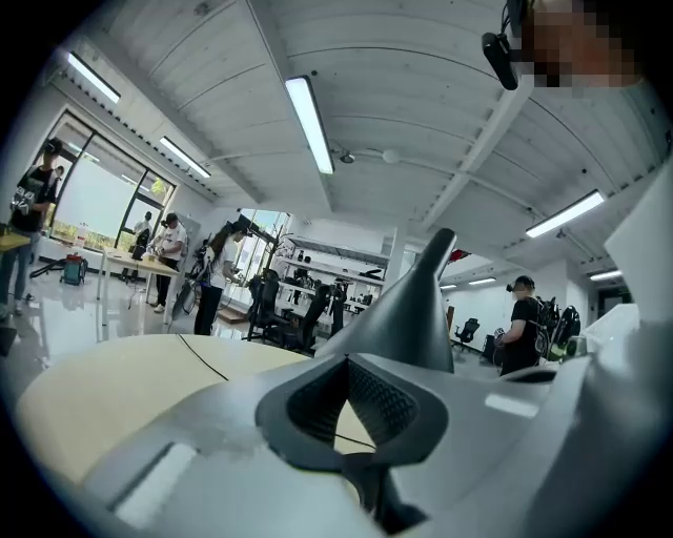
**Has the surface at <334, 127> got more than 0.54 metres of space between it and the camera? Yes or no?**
yes

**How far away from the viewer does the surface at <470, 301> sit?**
3.83 metres

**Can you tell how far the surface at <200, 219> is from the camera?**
2.78 metres

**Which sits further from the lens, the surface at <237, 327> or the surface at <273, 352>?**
the surface at <237, 327>

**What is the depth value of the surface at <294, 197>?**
2.76 metres

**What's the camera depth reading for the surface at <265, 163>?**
1.95 metres

